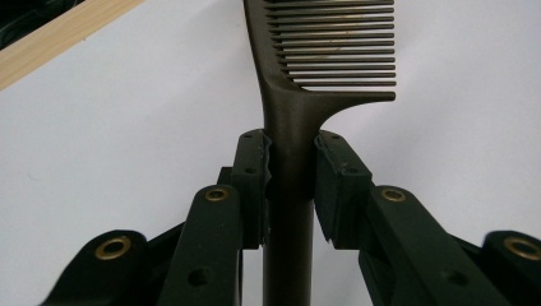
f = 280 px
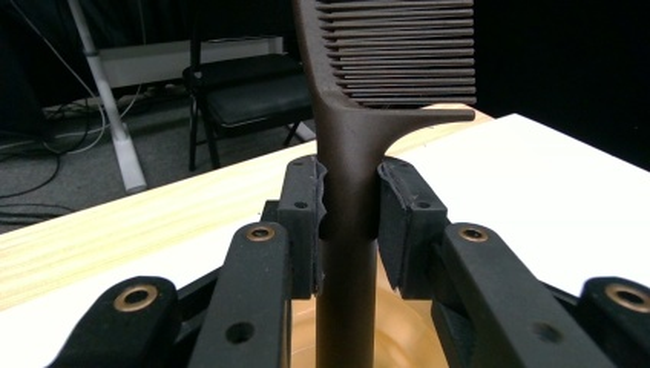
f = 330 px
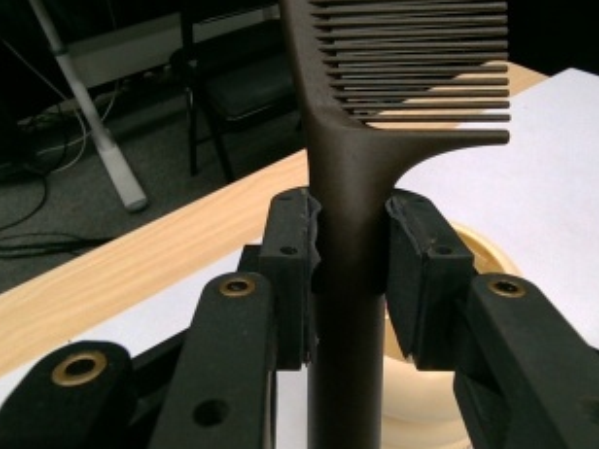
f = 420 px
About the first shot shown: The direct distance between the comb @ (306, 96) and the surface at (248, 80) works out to 149mm.
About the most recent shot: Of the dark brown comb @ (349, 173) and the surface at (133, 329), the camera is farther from the surface at (133, 329).
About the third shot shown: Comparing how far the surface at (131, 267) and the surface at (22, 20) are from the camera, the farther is the surface at (22, 20).
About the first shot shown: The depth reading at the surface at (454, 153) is 189mm.
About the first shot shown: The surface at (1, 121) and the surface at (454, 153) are 373mm apart.
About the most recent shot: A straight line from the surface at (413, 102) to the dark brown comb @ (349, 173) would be 27mm long.
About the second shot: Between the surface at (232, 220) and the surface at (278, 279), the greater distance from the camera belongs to the surface at (232, 220).
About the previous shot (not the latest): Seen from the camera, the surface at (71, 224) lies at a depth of 279mm.
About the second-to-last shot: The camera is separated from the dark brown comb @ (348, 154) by 99mm.
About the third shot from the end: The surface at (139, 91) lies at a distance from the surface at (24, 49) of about 200mm.
